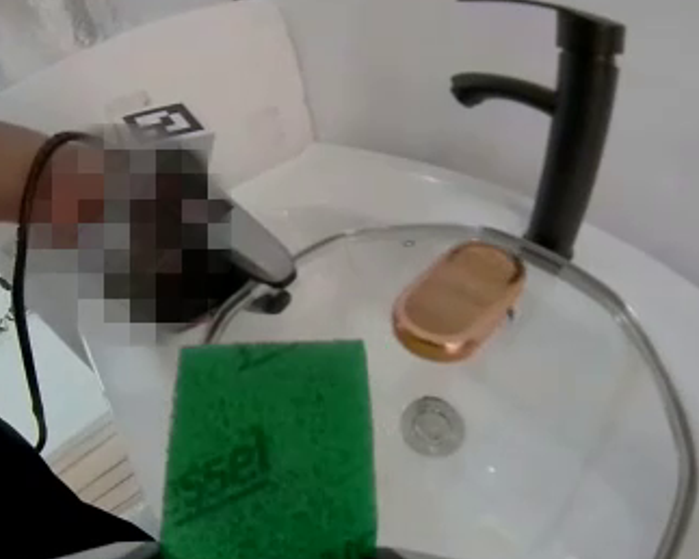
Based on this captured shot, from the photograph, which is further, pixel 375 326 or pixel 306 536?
pixel 375 326

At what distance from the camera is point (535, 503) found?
138 millimetres

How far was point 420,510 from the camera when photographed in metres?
0.136

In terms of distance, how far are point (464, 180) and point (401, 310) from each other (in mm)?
295

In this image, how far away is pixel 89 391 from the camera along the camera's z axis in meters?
1.199

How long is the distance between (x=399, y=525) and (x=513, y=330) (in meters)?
0.154

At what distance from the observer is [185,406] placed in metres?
0.084

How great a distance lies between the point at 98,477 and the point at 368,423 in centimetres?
142.0

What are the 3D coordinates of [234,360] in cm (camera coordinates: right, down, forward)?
(-3.5, 2.4, 9.6)

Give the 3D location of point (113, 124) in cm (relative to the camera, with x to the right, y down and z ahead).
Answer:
(-26.7, -21.0, 33.9)

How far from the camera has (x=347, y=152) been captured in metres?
0.476

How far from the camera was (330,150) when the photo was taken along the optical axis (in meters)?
0.493

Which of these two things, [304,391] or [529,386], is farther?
[529,386]

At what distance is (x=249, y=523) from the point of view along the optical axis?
0.067 m

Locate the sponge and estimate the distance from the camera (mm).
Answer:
[269, 525], 68 mm

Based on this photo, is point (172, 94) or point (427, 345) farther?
point (172, 94)

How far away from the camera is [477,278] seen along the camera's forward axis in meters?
0.144

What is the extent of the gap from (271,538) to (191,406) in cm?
4.6

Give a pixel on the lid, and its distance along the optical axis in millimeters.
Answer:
(557,404), 182 millimeters
